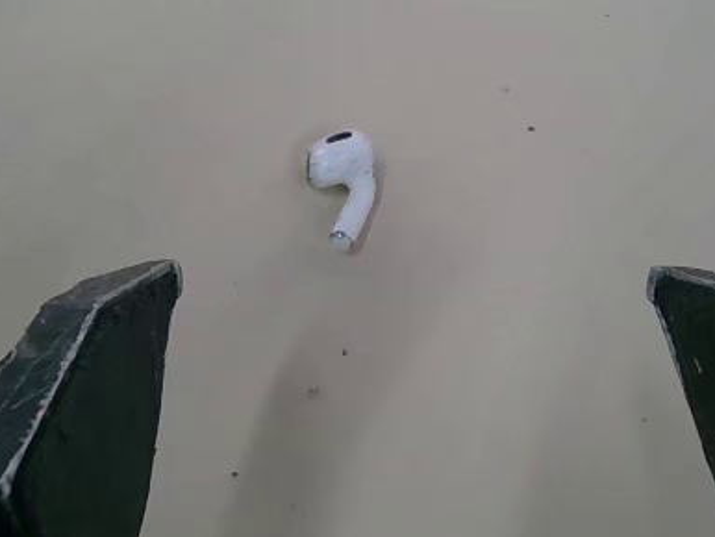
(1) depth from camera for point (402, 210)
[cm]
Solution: Close to 16.1 centimetres.
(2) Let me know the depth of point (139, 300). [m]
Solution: Approximately 0.087 metres.
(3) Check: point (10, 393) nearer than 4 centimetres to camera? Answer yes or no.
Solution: No.
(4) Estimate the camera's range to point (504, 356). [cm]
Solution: That's 14.4 centimetres.
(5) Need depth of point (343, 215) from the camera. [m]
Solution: Around 0.158 metres.
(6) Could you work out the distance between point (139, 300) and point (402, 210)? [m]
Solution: My estimate is 0.084 metres.
